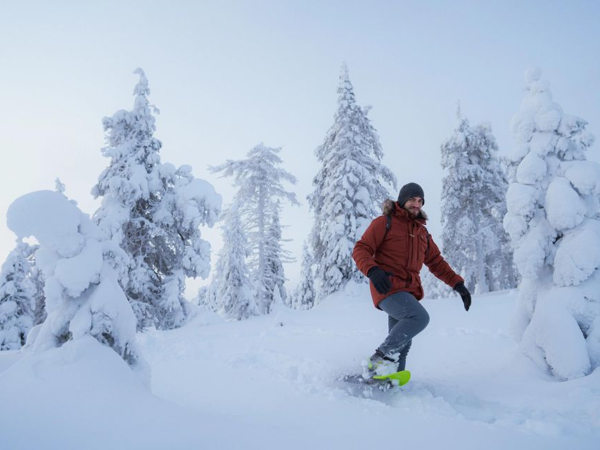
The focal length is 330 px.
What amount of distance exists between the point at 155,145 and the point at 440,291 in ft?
87.4

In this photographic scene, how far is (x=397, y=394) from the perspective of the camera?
10.7 ft

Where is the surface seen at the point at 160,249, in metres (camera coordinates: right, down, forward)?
(-6.38, 1.15, 15.16)

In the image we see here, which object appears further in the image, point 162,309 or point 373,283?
point 162,309

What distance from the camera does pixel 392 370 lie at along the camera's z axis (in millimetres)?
3442

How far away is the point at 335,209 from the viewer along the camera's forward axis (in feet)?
55.1

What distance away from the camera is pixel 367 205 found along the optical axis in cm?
1688

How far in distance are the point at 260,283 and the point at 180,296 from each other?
660 centimetres

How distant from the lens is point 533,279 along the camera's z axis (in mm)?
5235

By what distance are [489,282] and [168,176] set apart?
21313mm

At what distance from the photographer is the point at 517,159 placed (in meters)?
6.21

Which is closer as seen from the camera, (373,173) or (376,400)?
(376,400)

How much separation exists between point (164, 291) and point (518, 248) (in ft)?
44.7

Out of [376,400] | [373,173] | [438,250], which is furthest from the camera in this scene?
[373,173]

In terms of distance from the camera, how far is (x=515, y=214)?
552 cm

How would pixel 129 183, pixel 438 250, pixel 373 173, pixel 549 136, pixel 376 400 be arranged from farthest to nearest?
pixel 373 173 → pixel 129 183 → pixel 549 136 → pixel 438 250 → pixel 376 400

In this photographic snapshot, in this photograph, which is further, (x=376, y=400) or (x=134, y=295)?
(x=134, y=295)

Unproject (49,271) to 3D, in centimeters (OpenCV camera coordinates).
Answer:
(-289, 54, 382)

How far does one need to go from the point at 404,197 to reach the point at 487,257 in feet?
69.8

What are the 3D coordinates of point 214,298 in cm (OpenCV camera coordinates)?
(-612, 529, 2377)

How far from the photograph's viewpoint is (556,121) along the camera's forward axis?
5.81 metres

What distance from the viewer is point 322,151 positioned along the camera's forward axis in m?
19.5

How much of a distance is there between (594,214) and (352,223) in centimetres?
1161
